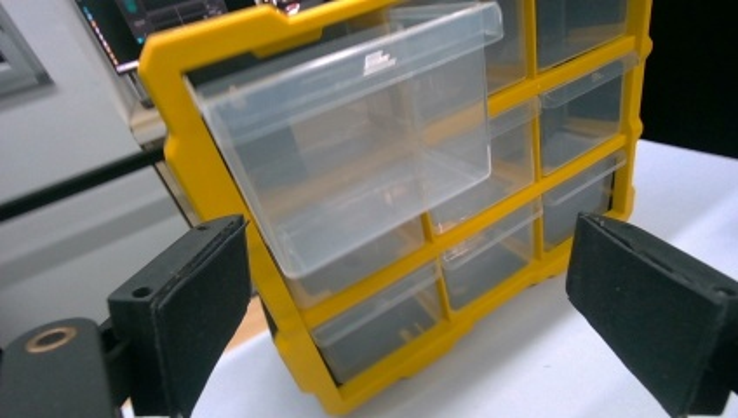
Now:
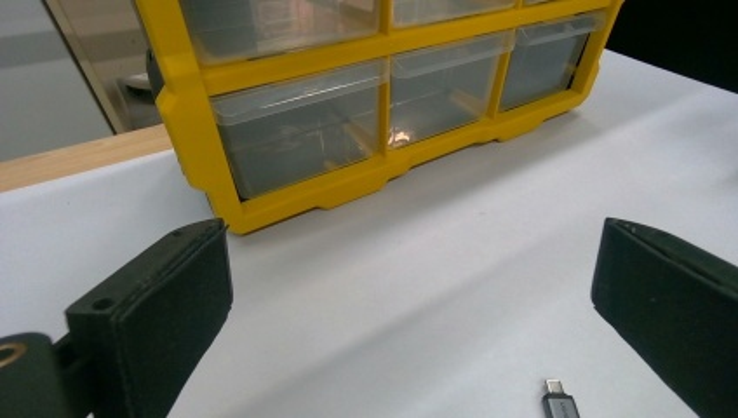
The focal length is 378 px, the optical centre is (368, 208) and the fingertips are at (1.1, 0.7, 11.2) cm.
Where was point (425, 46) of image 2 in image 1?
[465, 239]
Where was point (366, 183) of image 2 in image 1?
[438, 348]
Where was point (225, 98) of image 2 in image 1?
[321, 327]
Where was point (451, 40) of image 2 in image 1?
[485, 228]
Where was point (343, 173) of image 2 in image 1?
[418, 343]
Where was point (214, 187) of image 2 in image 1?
[320, 387]
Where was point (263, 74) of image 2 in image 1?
[346, 301]
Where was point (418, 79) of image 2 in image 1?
[464, 265]
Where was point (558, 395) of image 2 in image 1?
out of view
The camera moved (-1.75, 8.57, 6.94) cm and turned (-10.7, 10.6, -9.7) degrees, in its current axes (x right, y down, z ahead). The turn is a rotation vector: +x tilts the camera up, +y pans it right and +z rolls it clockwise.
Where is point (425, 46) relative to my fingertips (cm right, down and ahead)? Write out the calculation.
Same point in image 1: (465, 239)
Lens distortion: small
With the camera's turn undone = (465, 239) rotated by (10.7, -10.6, 9.7) degrees = (393, 178)
Parallax in y = 178 - 46 = 132 px
Pixels from centre = 178 - 208 = -30 px
Depth = (focal length · move down - pixels from centre · move ahead) / parallax = (378 · 8.57 - (-30) · 6.94) / 132 = (3239.46 - (-208.2)) / 132 = 3447.66 / 132 = 26.1 cm
Right of the camera = (x - centre x) · depth / focal length = (425 - 368) · 26.1 / 378 = 3.9 cm
Down from the camera = (y - centre y) · depth / focal length = (46 - 208) · 26.1 / 378 = -11.2 cm
From the fingertips = (right, down, depth) - fingertips = (3.9, -11.2, 26.1) - (1.1, 0.7, 11.2) = (2.8, -11.9, 14.9) cm
Between the fingers? no
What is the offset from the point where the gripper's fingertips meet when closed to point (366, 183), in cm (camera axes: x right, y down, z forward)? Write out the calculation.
Same point in image 1: (438, 348)
Lens distortion: small
With the camera's turn undone = (438, 348) rotated by (10.7, -10.6, 9.7) degrees = (348, 274)
Parallax in y = 274 - 183 = 91 px
Pixels from centre = 274 - 208 = 66 px
Depth = (focal length · move down - pixels from centre · move ahead) / parallax = (378 · 8.57 - 66 · 6.94) / 91 = (3239.46 - 458.04) / 91 = 2781.42 / 91 = 30.6 cm
Right of the camera = (x - centre x) · depth / focal length = (366 - 368) · 30.6 / 378 = -0.2 cm
Down from the camera = (y - centre y) · depth / focal length = (183 - 208) · 30.6 / 378 = -2.0 cm
From the fingertips = (right, down, depth) - fingertips = (-0.2, -2.0, 30.6) - (1.1, 0.7, 11.2) = (-1.3, -2.7, 19.4) cm
Between the fingers? no
